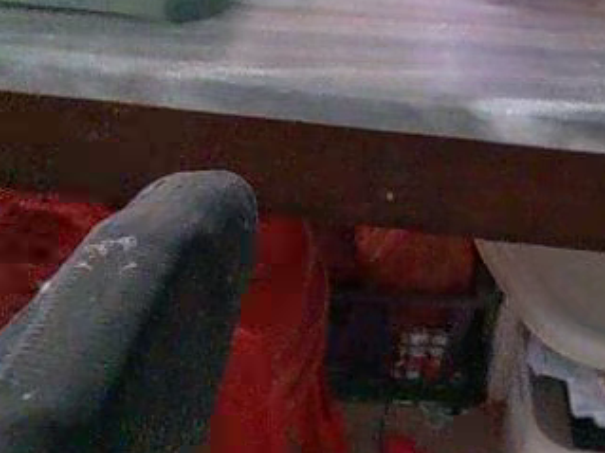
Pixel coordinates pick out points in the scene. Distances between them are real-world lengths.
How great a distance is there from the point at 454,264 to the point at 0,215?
1.634 ft

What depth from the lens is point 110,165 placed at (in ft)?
1.06

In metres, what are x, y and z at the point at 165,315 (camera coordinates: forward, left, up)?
(0.073, 0.012, -0.008)

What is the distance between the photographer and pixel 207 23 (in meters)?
0.34

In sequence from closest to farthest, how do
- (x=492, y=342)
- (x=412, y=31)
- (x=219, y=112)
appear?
(x=219, y=112) → (x=412, y=31) → (x=492, y=342)

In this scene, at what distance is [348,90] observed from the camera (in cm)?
29.9

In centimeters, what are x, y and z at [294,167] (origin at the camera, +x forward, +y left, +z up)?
(31.1, 0.2, 2.3)

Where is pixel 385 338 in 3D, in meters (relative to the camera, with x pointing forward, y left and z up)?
(1.003, -0.110, -0.146)

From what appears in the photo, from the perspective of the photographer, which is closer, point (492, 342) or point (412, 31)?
point (412, 31)

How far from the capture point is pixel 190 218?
0.08m

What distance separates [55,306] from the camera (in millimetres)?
71

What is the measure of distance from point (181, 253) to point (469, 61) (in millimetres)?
268

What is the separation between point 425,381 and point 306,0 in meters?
0.75

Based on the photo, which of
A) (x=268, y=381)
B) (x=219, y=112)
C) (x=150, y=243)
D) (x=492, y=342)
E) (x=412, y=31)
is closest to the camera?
(x=150, y=243)

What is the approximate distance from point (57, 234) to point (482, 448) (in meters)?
0.65

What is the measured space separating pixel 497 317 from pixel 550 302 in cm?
11.4

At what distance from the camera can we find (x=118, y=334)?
2.67 inches

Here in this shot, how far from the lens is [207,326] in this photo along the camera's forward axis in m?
0.09

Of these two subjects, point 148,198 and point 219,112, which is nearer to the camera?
point 148,198

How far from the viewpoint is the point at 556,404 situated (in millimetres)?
786

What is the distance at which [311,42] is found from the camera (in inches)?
13.10

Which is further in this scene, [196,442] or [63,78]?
[63,78]

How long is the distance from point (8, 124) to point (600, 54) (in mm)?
251
